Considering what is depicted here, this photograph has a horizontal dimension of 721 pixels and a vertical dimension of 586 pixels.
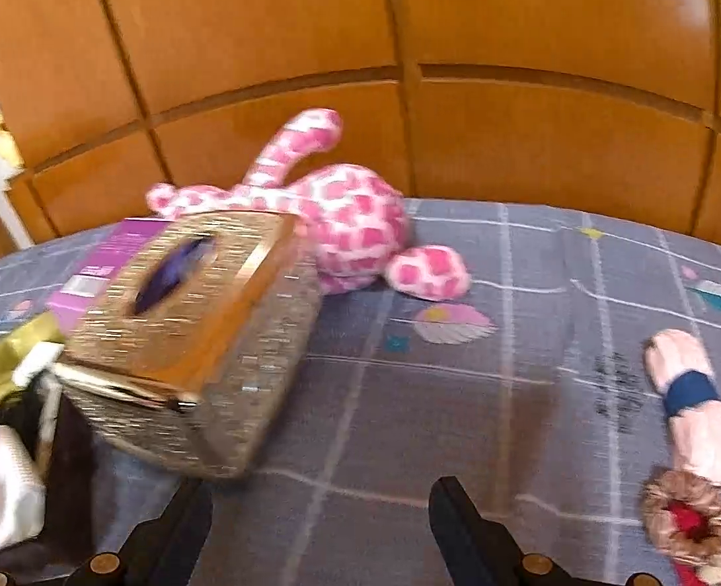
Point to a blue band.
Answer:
(691, 391)

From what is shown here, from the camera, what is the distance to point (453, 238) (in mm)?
413

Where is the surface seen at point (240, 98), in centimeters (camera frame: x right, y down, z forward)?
(-14.9, -26.7, 48.5)

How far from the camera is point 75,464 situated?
215mm

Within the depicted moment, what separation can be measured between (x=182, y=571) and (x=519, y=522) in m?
0.187

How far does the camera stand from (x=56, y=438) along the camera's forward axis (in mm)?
207

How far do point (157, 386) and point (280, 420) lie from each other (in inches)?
4.30

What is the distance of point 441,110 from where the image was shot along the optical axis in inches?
17.62

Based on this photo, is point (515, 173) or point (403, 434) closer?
point (403, 434)

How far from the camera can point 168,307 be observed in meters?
0.201

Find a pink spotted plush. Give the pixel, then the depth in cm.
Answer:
[349, 222], 28.6 cm

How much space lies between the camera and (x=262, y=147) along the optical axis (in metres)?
0.524

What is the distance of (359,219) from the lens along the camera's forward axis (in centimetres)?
28.8

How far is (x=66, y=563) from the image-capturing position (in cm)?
16.9

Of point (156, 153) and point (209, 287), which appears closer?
point (209, 287)

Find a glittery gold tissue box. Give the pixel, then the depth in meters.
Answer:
(197, 334), 0.187 meters

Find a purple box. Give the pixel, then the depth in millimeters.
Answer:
[111, 262], 275 millimeters

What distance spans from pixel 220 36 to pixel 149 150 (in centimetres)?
22.7

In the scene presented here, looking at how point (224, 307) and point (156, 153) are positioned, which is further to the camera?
point (156, 153)

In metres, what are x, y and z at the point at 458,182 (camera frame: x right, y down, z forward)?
(0.126, -0.144, 0.500)

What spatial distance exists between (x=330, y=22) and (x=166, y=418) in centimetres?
44.5
